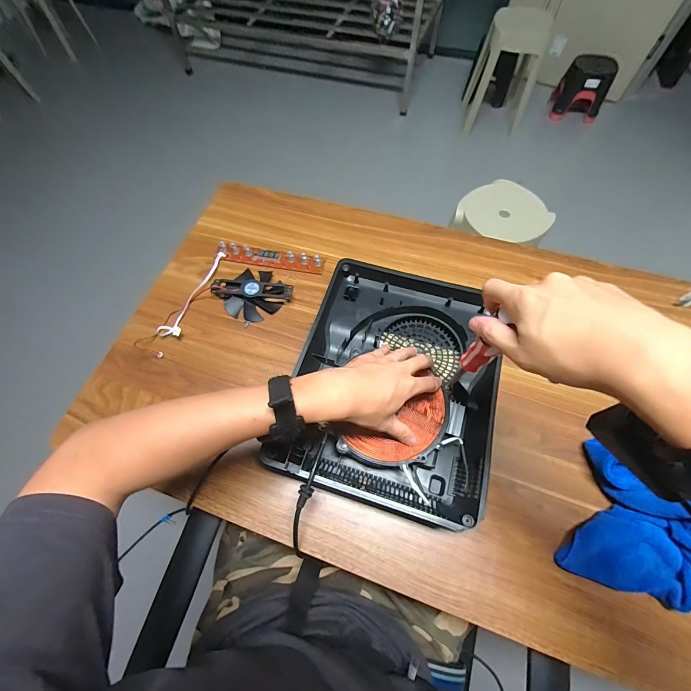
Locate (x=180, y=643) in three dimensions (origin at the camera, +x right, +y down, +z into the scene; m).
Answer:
(-0.248, 0.446, 0.467)

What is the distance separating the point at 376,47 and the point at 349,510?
2.511 m

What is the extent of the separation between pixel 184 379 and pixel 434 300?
1.393 feet

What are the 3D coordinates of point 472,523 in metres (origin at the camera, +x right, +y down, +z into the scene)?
(0.144, 0.205, 0.384)

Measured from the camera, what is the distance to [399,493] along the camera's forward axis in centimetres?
43.5

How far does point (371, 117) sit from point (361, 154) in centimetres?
21.2

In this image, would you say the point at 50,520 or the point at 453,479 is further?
the point at 453,479

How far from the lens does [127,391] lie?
520mm

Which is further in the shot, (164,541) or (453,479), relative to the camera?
(164,541)

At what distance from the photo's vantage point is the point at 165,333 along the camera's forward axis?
0.556m

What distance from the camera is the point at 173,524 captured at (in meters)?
0.603

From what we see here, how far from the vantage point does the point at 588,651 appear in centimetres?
37.4

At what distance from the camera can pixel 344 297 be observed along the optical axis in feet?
1.810

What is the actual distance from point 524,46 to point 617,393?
2181 millimetres

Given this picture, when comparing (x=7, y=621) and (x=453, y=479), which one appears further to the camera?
(x=453, y=479)

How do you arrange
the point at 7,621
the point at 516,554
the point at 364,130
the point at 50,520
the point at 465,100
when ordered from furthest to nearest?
the point at 364,130
the point at 465,100
the point at 516,554
the point at 50,520
the point at 7,621

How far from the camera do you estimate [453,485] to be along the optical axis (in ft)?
1.437

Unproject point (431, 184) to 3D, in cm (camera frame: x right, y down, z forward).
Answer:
(53.0, -100.3, 220.2)

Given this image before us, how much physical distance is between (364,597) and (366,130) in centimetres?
251.3

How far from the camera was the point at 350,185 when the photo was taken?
238.2 cm

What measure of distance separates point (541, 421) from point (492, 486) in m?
0.121

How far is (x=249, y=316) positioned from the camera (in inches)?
22.24

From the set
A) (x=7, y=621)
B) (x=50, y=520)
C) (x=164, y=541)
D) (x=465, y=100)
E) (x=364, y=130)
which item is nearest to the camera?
(x=7, y=621)
